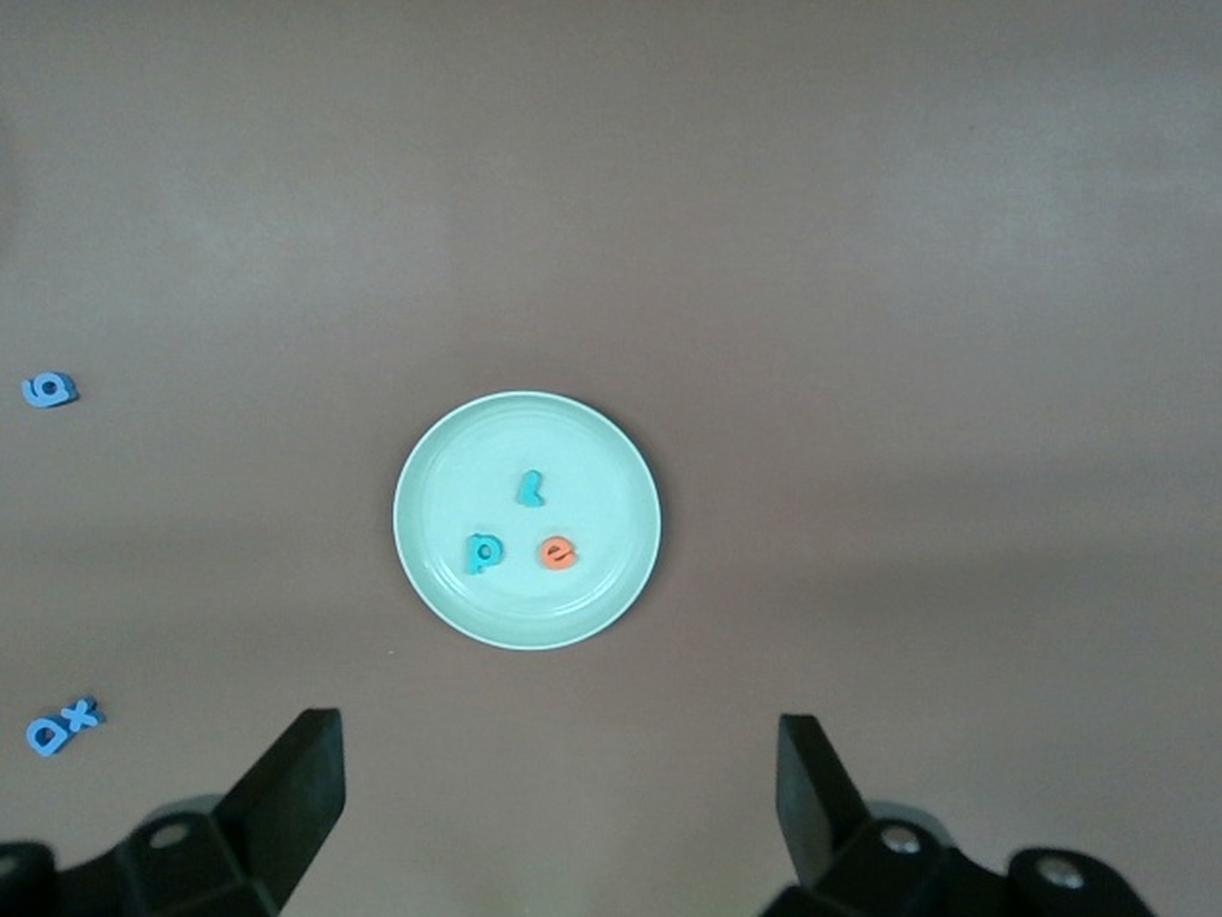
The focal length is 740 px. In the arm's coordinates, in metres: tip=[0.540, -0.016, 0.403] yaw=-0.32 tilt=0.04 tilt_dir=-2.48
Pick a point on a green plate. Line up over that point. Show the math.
Green plate: at (592, 469)
Spot straight below the gripper: (609, 460)
Offset right in the picture ≈ -0.012 m
Offset up in the picture ≈ -0.007 m
Picture right, in the arm's axes = (cos(yaw), sin(yaw)) = (cos(-0.32), sin(-0.32)) = (0.949, -0.315)
Picture up, in the arm's axes = (-sin(yaw), cos(yaw)) = (0.315, 0.949)
Move = offset right × picture right + offset up × picture up = -0.012 × (0.949, -0.315) + (-0.007) × (0.315, 0.949) = (-0.014, -0.003) m
Target = tip + move = (0.540, -0.016) + (-0.014, -0.003) = (0.526, -0.019) m
Length of the move = √((-0.014)² + (-0.003)²) = 0.014 m
Already lined up (within 0.02 m)? 0.014 < 0.02, so yes
